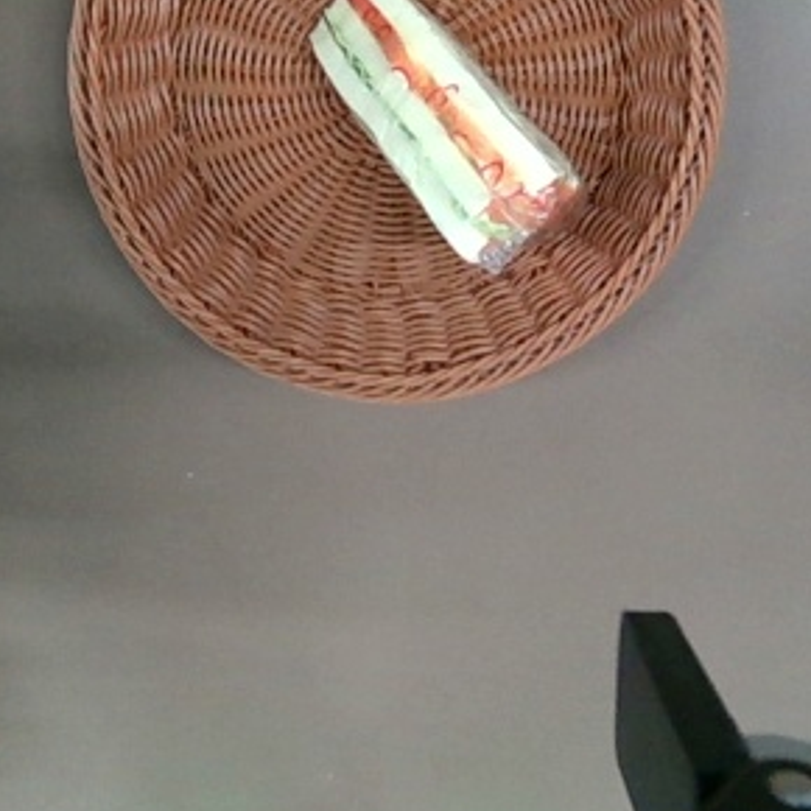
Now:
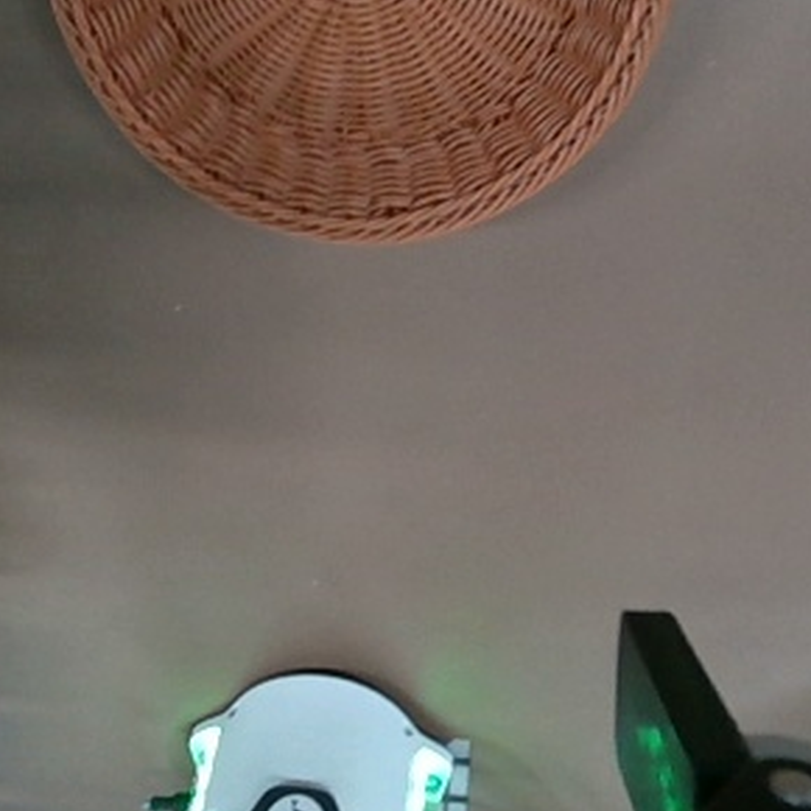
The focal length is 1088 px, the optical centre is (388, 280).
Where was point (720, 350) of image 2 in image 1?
[762, 508]
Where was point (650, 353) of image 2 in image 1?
[690, 512]
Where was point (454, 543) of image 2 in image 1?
[483, 727]
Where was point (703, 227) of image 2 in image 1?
[742, 379]
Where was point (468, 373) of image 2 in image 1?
[499, 538]
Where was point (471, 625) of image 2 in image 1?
out of view
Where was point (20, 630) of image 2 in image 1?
out of view
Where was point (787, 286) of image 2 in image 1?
out of view
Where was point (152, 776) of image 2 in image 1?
out of view
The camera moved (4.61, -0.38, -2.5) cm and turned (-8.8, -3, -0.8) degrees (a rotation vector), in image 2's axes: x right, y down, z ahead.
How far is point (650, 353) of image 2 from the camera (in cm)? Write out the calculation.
Same point in image 1: (690, 512)
Lens distortion: small
Without the rotation = (690, 512) rotated by (8.8, 3, 0.8) degrees = (743, 348)
Shift in x = 743 - 650 = 93 px
Pixels from centre = 743 - 388 = 355 px
Depth = (focal length * move right - pixels from centre * move ahead) / shift = (1088 * 4.61 - 355 * (-2.5)) / 93 = (5015.68 - (-887.5)) / 93 = 5903.18 / 93 = 63.5 cm
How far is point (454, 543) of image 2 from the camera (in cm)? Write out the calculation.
Same point in image 1: (483, 727)
Lens distortion: small
Without the rotation = (483, 727) rotated by (8.8, 3, 0.8) degrees = (530, 545)
Shift in x = 530 - 454 = 76 px
Pixels from centre = 530 - 388 = 142 px
Depth = (focal length * move right - pixels from centre * move ahead) / shift = (1088 * 4.61 - 142 * (-2.5)) / 76 = (5015.68 - (-355)) / 76 = 5370.68 / 76 = 70.7 cm
